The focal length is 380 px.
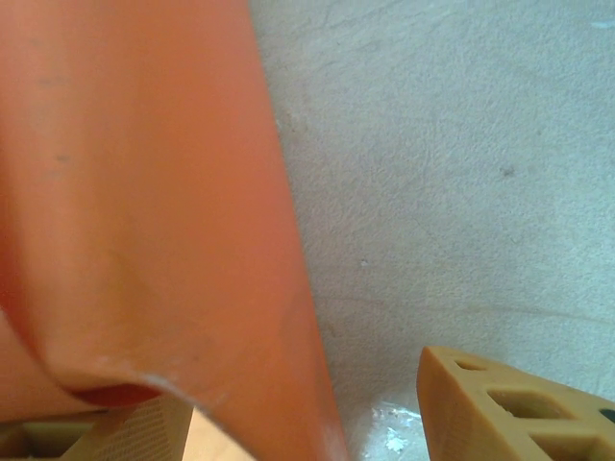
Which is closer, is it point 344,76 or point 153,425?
point 153,425

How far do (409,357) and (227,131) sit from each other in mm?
74

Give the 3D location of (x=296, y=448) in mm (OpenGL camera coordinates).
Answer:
(-2, -48, -82)

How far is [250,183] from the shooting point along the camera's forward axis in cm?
7.8

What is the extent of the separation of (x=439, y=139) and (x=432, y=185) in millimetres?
12

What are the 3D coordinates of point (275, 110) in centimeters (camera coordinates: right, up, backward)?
(-0.8, 3.1, -10.1)

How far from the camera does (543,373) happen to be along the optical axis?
0.10 meters

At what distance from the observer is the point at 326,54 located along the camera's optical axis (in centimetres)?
9.8

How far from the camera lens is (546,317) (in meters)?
0.09

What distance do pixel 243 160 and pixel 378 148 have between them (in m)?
0.04

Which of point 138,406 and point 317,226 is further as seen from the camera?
point 317,226

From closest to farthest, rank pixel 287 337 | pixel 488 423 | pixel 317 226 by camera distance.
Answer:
pixel 488 423
pixel 287 337
pixel 317 226

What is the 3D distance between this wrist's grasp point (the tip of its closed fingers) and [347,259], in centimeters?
2.9

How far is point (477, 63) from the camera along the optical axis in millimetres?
91

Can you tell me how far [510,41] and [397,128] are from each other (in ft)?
0.11

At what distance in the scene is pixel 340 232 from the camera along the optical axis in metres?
0.10

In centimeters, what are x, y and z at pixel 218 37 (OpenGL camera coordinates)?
(-1.8, 3.9, -7.8)

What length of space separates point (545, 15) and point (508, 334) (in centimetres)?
7.8

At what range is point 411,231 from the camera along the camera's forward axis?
0.322ft

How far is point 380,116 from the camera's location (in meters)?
0.10

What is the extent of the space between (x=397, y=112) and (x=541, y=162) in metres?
0.04

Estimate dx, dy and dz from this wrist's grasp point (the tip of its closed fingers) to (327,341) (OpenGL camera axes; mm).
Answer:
(5, 3, -10)

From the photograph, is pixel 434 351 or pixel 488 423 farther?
pixel 434 351

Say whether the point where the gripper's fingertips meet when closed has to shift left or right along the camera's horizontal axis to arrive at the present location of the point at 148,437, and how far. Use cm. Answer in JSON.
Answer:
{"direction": "left", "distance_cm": 3.0}

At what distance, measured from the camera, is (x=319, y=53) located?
98 millimetres

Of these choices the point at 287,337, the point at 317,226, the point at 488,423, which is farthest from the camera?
the point at 317,226
